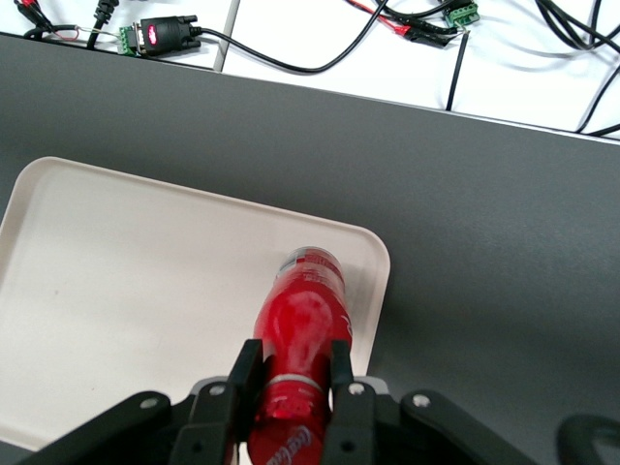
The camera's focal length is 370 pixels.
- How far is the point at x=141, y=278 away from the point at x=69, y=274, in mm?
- 75 millimetres
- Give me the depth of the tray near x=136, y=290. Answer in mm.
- 357 millimetres
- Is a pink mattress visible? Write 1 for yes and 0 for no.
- 0
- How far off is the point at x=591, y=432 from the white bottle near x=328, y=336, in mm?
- No white bottle visible
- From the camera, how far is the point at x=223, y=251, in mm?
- 356 millimetres
